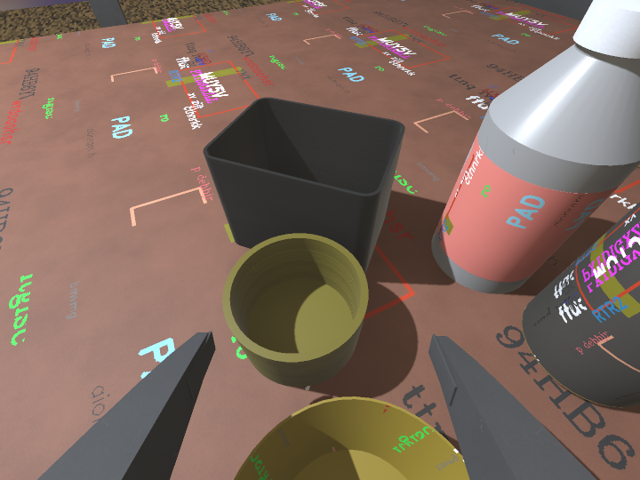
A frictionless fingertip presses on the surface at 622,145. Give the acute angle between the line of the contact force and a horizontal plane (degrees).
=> 35
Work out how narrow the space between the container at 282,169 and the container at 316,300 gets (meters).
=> 0.005
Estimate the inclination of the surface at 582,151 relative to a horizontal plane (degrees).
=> 55
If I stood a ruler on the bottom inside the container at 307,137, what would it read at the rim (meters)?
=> 0.076
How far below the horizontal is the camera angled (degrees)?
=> 51
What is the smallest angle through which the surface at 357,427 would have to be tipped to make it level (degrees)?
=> 65
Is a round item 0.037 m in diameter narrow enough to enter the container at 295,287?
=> yes
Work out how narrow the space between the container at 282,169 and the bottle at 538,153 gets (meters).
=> 0.038
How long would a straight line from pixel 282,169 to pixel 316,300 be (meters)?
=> 0.121
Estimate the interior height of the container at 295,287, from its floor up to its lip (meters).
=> 0.042
